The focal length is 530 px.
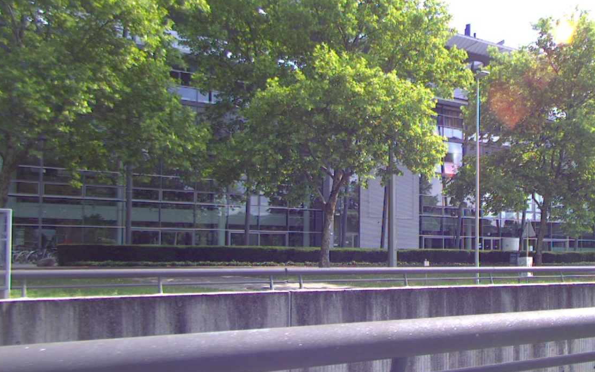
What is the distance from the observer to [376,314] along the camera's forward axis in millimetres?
10566

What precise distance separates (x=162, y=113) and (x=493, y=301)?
13712 mm

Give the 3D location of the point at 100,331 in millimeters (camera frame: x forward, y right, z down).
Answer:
(8809, -3060, 2235)

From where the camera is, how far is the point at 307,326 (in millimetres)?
10044

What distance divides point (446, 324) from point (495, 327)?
4.73ft

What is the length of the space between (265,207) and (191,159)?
2675cm

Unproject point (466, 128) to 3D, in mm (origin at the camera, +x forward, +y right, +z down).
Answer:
(33748, 11009, -3683)

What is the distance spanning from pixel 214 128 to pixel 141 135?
337 centimetres

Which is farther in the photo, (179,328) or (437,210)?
(437,210)

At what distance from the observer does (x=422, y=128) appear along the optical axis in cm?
2046

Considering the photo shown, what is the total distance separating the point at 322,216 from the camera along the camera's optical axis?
48.2 metres

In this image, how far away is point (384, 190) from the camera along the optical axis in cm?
4882

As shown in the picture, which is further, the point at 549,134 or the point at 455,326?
the point at 549,134

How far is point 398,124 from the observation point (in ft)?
72.3

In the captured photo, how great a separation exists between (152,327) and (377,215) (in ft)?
133

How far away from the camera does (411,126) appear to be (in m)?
21.9

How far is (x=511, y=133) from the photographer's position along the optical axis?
96.9 feet

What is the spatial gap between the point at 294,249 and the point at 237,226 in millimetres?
12833

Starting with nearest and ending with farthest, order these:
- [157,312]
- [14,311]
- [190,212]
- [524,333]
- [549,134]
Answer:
[14,311] → [157,312] → [524,333] → [549,134] → [190,212]

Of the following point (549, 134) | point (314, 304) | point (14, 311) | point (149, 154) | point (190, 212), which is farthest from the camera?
point (190, 212)

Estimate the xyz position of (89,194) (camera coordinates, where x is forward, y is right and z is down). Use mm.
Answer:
(41933, -14974, 709)

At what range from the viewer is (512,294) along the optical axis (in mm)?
11889

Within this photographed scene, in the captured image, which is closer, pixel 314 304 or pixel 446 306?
pixel 314 304
